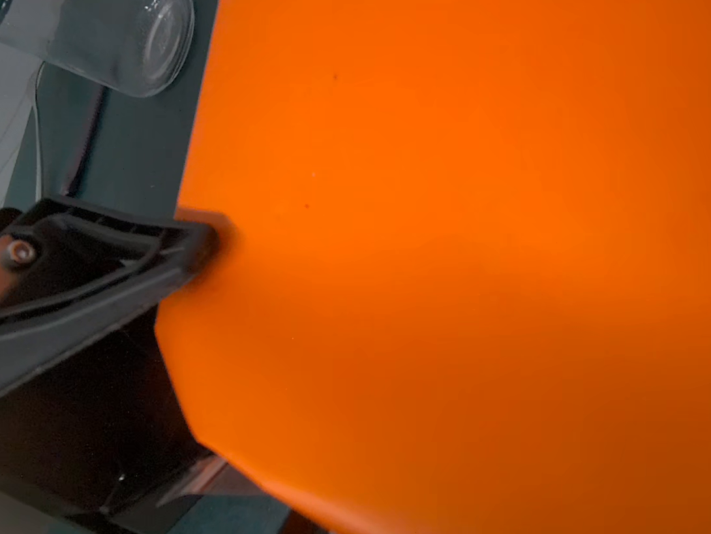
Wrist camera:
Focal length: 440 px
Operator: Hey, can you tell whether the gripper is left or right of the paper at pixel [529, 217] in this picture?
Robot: Left
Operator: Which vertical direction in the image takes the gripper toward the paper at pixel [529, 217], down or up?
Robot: Up
